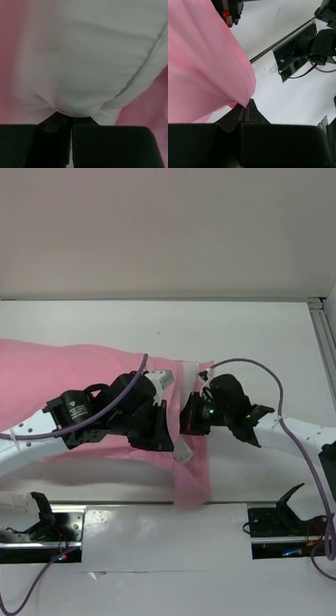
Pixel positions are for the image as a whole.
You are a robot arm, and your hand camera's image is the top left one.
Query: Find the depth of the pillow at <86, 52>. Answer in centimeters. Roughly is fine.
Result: Approximately 8 centimeters
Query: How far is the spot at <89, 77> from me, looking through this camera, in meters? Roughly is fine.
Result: Approximately 0.09 meters
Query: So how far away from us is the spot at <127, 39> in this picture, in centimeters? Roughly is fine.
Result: Approximately 8 centimeters
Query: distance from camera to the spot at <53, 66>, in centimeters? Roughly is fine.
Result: Approximately 9 centimeters
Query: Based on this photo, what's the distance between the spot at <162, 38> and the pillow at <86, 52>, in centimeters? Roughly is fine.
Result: Approximately 5 centimeters
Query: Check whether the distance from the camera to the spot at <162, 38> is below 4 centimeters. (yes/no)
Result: No
